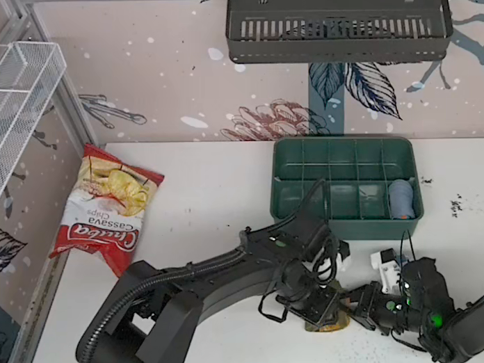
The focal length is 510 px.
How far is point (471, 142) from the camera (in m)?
1.250
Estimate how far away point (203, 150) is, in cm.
125.1
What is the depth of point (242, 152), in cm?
125.2
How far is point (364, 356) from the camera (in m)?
0.893
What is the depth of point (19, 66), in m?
0.936
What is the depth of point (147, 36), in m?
1.051
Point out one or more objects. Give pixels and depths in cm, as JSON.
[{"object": "red chips bag", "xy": [110, 195], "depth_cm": 105.3}, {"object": "black hanging basket", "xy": [263, 28], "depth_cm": 94.7}, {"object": "grey rolled item in tray", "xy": [400, 194], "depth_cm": 104.0}]
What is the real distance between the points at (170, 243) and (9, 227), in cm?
30.0
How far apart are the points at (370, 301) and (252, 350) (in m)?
0.231
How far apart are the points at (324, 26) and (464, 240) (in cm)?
54.4
